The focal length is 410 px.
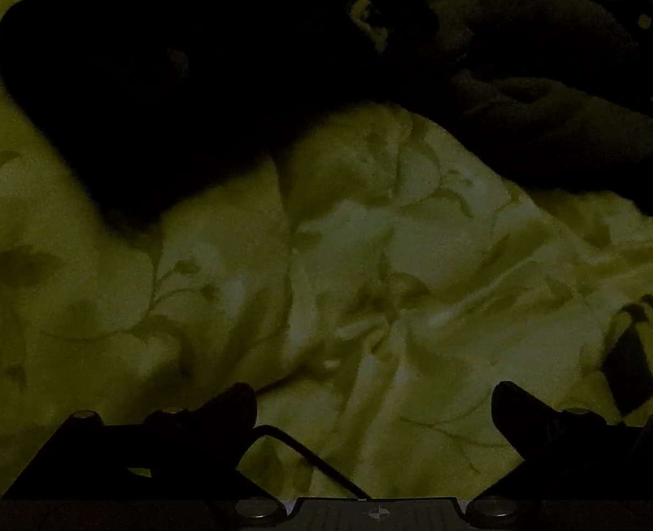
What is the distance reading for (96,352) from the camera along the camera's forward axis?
0.477 feet

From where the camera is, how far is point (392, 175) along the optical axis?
306 mm

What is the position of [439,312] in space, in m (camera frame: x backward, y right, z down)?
(-0.263, 0.075, 0.031)

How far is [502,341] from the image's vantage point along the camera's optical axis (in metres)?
0.231

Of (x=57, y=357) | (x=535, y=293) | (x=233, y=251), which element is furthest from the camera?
(x=535, y=293)

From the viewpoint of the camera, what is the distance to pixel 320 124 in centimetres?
27.2

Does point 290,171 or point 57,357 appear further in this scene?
point 290,171

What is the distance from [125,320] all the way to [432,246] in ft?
0.691

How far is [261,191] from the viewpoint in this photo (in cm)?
22.6

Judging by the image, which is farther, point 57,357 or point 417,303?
point 417,303

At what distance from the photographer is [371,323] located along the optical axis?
25.1 cm

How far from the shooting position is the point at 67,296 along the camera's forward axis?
146mm

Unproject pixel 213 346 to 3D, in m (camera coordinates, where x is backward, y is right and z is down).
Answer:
(-0.176, -0.052, 0.036)

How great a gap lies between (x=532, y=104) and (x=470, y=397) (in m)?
0.293

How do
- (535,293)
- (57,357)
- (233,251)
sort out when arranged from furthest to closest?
(535,293) → (233,251) → (57,357)

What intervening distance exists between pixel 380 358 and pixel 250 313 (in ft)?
0.275

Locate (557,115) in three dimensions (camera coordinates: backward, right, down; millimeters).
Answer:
(-332, 221, -151)

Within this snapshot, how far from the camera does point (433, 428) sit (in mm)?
196

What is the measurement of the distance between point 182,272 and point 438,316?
6.47 inches

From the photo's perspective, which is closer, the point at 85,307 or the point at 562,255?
the point at 85,307

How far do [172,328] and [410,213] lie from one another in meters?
0.195

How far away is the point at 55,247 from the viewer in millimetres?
148

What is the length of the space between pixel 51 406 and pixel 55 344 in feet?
0.084
